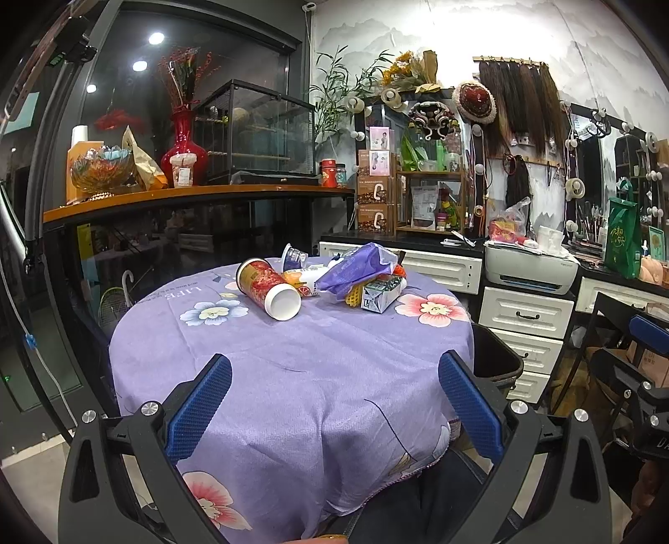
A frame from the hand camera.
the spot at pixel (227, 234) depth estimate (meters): 1.85
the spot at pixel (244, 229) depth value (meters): 1.88
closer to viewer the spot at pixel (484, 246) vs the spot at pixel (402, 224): spot at pixel (484, 246)
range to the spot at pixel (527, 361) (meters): 0.85
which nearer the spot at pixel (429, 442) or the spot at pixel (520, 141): spot at pixel (429, 442)
